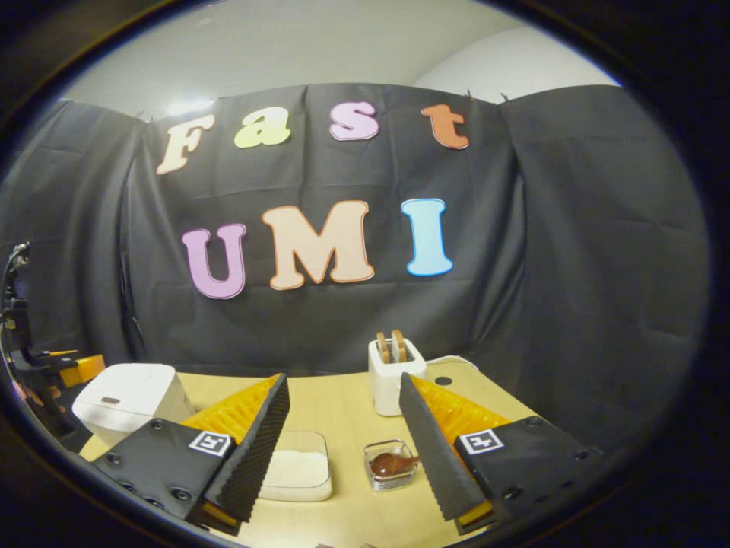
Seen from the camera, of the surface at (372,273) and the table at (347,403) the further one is the surface at (372,273).
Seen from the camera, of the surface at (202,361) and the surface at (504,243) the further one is the surface at (504,243).
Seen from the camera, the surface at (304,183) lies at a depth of 81 cm.
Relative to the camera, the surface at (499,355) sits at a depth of 88 cm.
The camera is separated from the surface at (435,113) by 87 cm.
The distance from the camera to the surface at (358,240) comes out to 84 cm.
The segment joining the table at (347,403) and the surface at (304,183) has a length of 83 cm.
